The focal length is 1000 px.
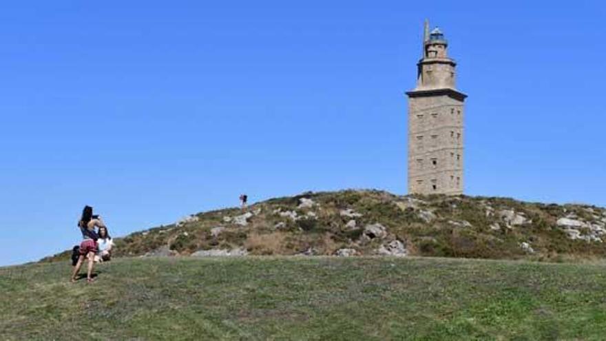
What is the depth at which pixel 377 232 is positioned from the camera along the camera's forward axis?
66875mm

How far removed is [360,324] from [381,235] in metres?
39.9

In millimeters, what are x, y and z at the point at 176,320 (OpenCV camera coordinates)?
(-3491, 4148, 27562)

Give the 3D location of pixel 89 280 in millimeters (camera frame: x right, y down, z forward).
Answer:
(-6815, 3490, 31797)

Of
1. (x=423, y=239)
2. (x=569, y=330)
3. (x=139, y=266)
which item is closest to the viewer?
(x=569, y=330)

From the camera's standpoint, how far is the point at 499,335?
2600cm

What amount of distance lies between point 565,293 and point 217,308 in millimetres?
10168

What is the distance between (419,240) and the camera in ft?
211

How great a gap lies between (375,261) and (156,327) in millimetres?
11005

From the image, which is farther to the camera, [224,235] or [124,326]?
[224,235]

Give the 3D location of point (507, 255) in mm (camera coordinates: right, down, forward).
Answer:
(12491, 5224, 61031)

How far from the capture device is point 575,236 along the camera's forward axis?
69.9 metres

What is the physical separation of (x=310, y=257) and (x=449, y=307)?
1035 centimetres

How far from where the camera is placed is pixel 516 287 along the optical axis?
98.9ft

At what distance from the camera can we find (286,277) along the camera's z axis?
32375 millimetres

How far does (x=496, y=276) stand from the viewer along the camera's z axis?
105ft

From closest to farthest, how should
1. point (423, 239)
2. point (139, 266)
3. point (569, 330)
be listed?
point (569, 330)
point (139, 266)
point (423, 239)

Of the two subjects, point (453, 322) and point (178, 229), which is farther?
point (178, 229)

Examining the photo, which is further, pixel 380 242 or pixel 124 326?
pixel 380 242

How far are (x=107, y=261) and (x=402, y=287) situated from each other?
12.1 meters

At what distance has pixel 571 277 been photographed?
3139 centimetres

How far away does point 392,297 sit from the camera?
96.2 ft

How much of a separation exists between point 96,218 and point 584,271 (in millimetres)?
15934
